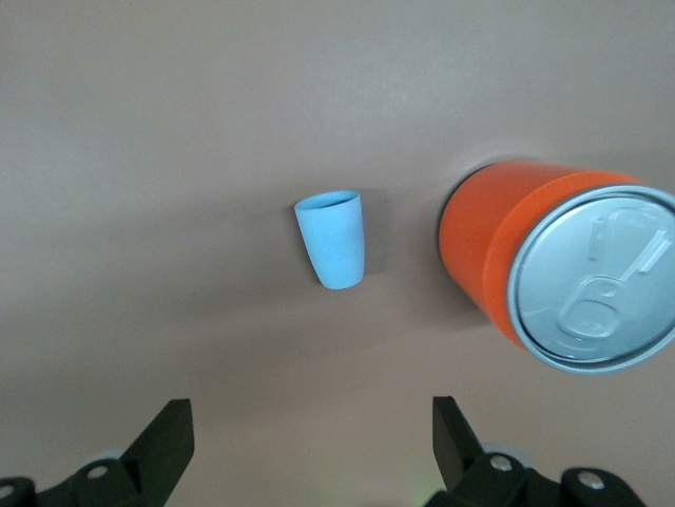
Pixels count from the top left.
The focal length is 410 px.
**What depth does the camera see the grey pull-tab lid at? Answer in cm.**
33.4 cm

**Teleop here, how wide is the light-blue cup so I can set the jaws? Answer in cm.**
6.8 cm

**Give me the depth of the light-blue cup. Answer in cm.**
45.0 cm

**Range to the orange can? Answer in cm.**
32.7 cm

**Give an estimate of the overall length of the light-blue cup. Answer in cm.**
11.9 cm

